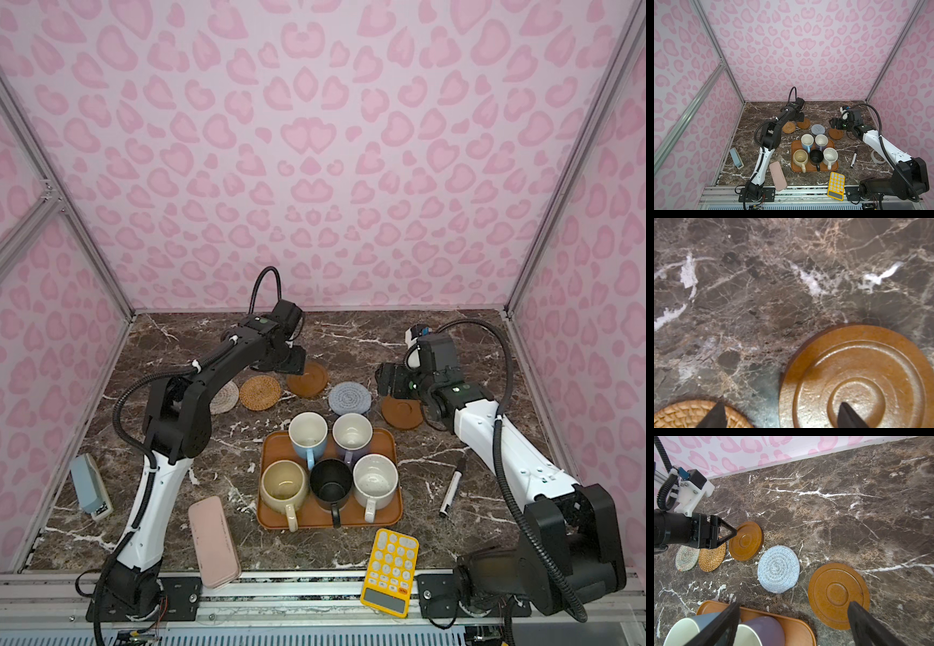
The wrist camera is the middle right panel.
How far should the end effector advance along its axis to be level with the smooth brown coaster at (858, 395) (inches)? approximately 0.7 inches
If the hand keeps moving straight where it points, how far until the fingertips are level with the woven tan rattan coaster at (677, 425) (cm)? approximately 1.5 centimeters
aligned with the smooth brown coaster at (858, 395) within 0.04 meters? nope
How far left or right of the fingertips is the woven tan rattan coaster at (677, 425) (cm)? left: 7.4 centimeters
